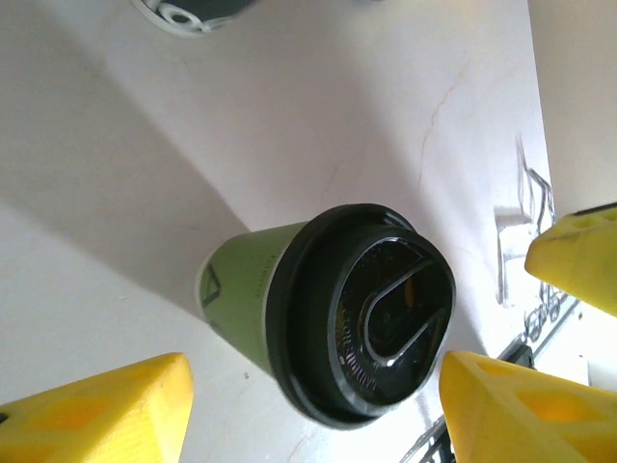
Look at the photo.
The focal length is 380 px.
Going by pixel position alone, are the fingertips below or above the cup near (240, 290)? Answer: In the picture, the fingertips are below the cup near (240, 290).
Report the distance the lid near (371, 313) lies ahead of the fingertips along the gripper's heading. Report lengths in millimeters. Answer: The forward offset of the lid near (371, 313) from the gripper's fingertips along the gripper's axis is 43 mm.
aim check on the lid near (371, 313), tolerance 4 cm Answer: Yes
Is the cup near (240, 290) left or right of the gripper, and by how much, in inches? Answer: Relative to the jaws, the side-to-side position of the cup near (240, 290) is 1.2 in to the left.
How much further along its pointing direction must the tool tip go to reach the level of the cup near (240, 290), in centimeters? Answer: For the fingertips to be even with the cup near (240, 290), the arm must advance 6.1 cm.
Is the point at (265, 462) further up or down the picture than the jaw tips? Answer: The point at (265, 462) is further down in the picture.
